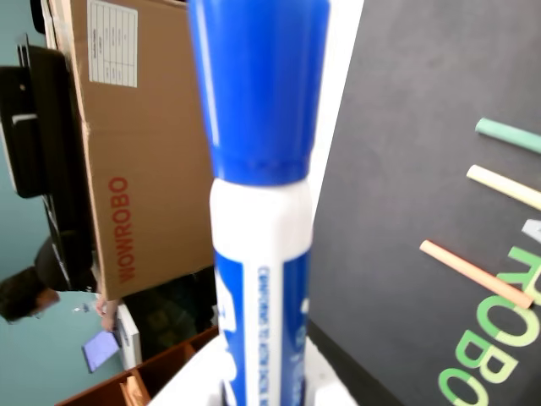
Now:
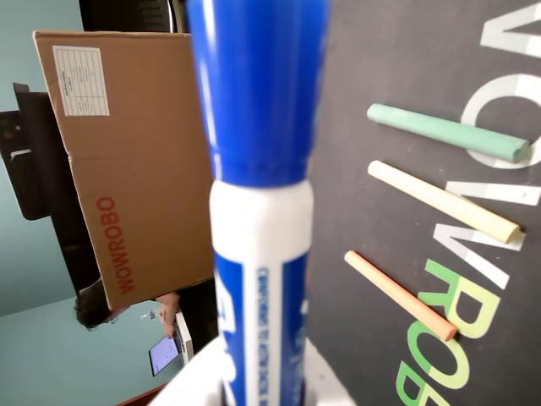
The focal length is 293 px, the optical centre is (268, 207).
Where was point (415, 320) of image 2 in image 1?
[490, 295]
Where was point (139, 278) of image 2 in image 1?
[140, 266]
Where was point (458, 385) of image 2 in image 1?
[526, 342]
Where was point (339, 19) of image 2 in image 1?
[449, 38]
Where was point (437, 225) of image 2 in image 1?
[528, 220]
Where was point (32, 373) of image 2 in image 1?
out of view
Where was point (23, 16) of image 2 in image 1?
out of view
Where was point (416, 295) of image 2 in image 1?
[495, 275]
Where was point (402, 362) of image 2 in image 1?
[467, 331]
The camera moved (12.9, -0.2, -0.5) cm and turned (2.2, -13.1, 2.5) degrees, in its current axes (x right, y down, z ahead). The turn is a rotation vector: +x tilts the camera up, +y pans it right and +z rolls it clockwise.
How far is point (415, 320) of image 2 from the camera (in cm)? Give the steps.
In image 1: (490, 295)
Lens distortion: small
With the camera's turn undone = (490, 295) rotated by (-2.2, 13.1, -2.5) degrees = (630, 317)
Parallax in x = 630 − 415 = 215 px
Pixels from centre = 630 − 268 = 362 px
Depth = (focal length × move right − pixels from centre × move ahead) / parallax = (293 × 12.9 − 362 × (-0.5)) / 215 = (3779.7 − (-181)) / 215 = 3960.7 / 215 = 18.4 cm
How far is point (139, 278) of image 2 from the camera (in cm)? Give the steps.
In image 1: (140, 266)
Lens distortion: small
With the camera's turn undone = (140, 266) rotated by (-2.2, 13.1, -2.5) degrees = (216, 277)
Parallax in x = 216 − 139 = 77 px
Pixels from centre = 216 − 268 = -52 px
Depth = (focal length × move right − pixels from centre × move ahead) / parallax = (293 × 12.9 − (-52) × (-0.5)) / 77 = (3779.7 − 26) / 77 = 3753.7 / 77 = 48.7 cm
